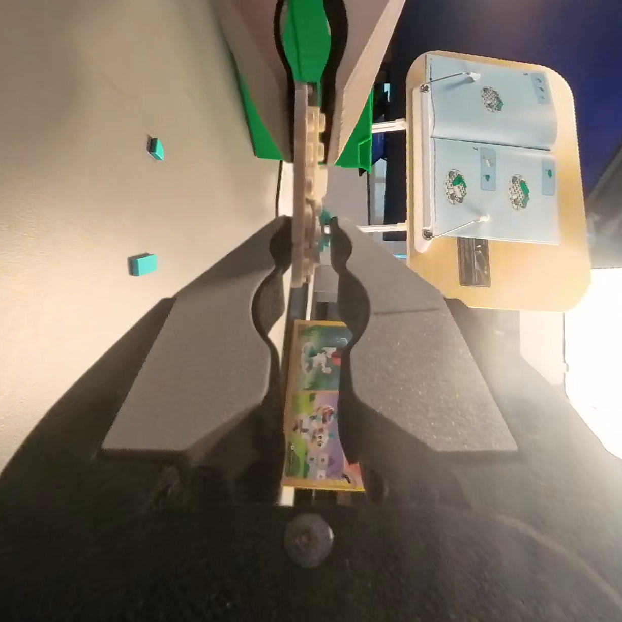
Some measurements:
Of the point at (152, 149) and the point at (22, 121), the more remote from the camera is the point at (152, 149).
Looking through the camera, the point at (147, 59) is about 18 centimetres away.
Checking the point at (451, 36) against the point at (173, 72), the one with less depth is the point at (173, 72).
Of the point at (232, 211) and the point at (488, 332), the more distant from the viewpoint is the point at (232, 211).
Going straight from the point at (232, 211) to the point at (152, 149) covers 12 centimetres.
